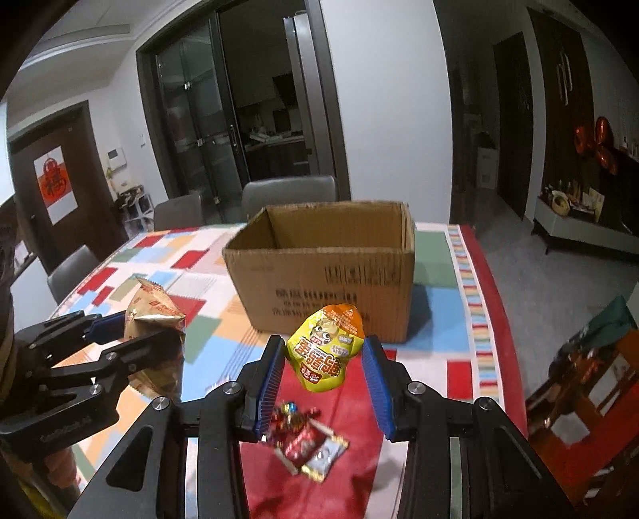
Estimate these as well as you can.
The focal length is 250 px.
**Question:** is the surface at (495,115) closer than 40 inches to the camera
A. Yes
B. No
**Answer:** B

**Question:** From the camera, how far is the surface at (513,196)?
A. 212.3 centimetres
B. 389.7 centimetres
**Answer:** A

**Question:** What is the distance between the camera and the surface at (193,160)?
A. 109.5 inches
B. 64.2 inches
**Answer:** B

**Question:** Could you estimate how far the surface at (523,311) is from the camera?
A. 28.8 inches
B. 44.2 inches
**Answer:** B

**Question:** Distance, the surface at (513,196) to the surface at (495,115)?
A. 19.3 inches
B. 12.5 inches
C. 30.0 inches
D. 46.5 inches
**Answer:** D

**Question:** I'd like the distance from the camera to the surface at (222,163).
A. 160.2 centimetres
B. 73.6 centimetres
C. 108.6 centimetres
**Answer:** A

